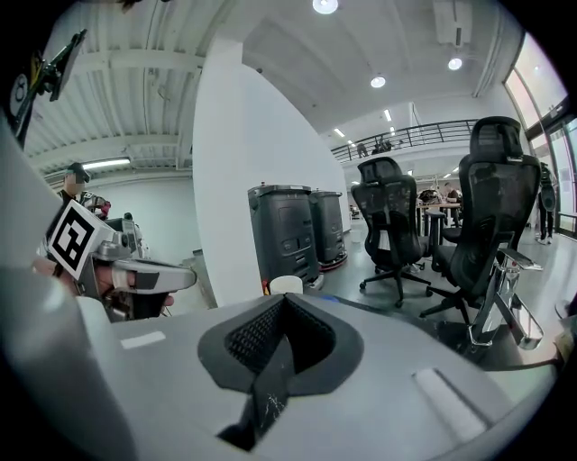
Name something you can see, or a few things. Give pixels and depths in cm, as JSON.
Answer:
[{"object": "mug", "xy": [287, 284], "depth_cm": 32.8}]

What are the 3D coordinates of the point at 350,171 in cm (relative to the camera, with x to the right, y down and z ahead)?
(266.3, -241.4, 530.1)

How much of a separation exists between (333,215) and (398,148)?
4.470 m

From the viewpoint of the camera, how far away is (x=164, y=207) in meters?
2.816

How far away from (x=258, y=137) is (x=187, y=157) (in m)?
2.121

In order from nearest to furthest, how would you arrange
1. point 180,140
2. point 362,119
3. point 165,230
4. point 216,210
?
point 216,210
point 180,140
point 165,230
point 362,119

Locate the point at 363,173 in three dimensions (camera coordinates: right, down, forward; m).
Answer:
(0.572, -0.412, 0.913)

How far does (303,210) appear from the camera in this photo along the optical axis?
46.63 inches

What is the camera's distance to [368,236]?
1130 mm

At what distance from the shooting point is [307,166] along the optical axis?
2318 mm

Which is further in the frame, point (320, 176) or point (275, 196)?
point (320, 176)

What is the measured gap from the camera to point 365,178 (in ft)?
3.009

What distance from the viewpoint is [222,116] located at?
56.9 cm

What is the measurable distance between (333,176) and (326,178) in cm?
41.7

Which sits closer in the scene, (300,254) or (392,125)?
(300,254)

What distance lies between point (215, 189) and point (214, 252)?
0.980 ft

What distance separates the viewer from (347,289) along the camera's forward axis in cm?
124.3

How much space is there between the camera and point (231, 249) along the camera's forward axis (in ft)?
2.108
